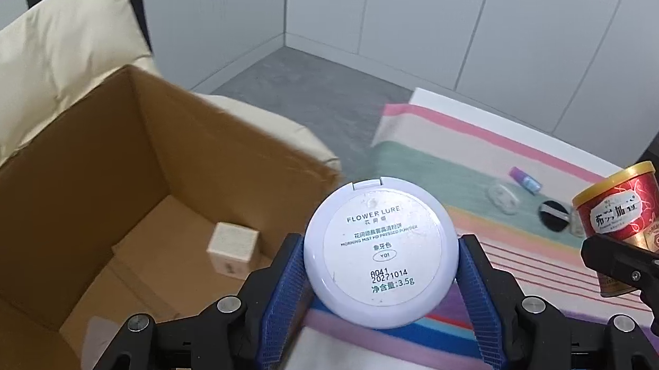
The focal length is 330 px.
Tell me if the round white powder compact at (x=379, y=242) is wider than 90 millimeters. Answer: No
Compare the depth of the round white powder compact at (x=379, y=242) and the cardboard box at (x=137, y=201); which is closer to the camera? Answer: The round white powder compact
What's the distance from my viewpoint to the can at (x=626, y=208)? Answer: Roughly 129 millimeters
